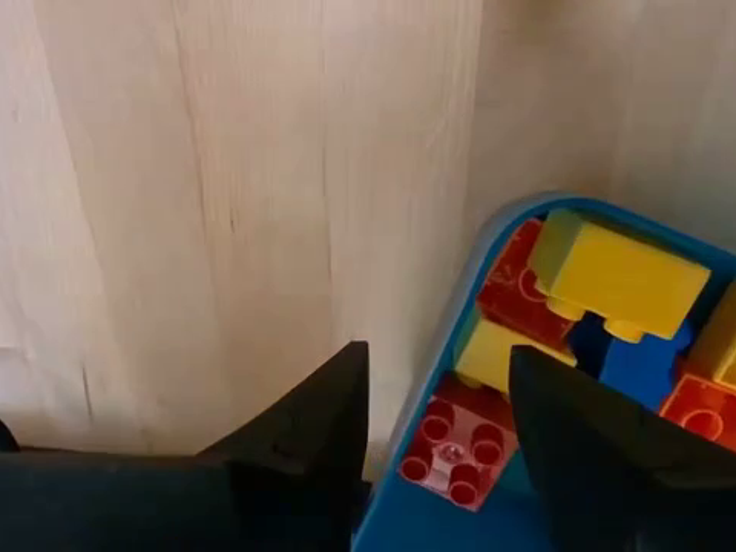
Looking at this photo, what's the depth of the red block at x=450, y=454 (centimetres)?
Roughly 14.7 cm.
Looking at this photo, what's the depth of pixel x=66, y=129 (centimetres)?
Roughly 17.8 cm.
Looking at this photo, what's the depth of pixel x=391, y=285 (centimetres)?
Roughly 18.6 cm.
Looking at this photo, what's the depth of the yellow block at x=618, y=273 (centimetres)?
Roughly 12.1 cm.
Looking at this photo, what's the depth of pixel x=549, y=51 (centimetres)?
Roughly 14.7 cm.
Looking at this photo, what's the depth of pixel x=670, y=427 (centimetres)?
Roughly 6.6 cm.
Checking: how far is pixel x=391, y=285 from pixel x=670, y=427 (centimetres)?
Estimated: 12.6 cm.
which is deeper pixel x=158, y=91 or pixel x=39, y=258
Pixel x=39, y=258 sits farther back.
